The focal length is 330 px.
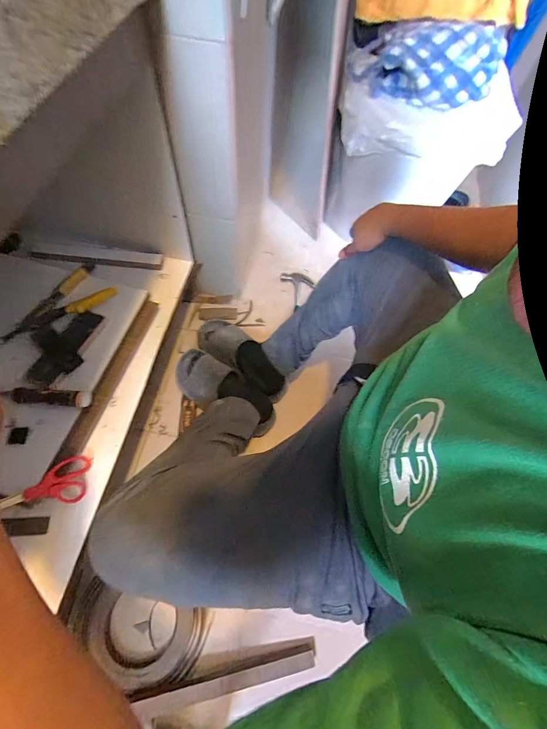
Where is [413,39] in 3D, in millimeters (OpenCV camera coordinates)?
(268, -623, 629)

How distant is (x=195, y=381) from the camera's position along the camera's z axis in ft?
2.647

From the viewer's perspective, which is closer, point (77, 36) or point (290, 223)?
point (77, 36)

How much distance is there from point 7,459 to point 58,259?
52.8 centimetres

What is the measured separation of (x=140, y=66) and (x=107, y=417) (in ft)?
1.970

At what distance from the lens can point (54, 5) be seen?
28.5 cm

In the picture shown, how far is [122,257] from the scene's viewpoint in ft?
2.802

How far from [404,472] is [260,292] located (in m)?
0.869

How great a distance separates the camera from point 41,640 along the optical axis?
0.654ft

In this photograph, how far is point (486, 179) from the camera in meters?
1.147

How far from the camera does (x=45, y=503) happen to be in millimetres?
583

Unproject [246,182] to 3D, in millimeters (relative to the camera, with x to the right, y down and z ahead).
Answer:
(-86, -584, 1055)

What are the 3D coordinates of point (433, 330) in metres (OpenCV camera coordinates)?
(0.161, -0.034, 0.330)

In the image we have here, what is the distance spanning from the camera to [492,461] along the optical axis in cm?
17.2

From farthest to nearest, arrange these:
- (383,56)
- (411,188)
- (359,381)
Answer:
(411,188), (383,56), (359,381)

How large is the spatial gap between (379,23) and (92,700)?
1166mm

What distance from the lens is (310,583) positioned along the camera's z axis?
0.393m

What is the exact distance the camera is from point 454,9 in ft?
2.247

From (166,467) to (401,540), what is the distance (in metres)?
0.332

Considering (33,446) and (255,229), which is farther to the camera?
(255,229)

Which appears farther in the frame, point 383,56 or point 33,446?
point 383,56

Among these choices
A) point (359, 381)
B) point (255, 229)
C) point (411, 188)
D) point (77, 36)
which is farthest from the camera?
point (255, 229)

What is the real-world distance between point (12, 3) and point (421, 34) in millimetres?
715
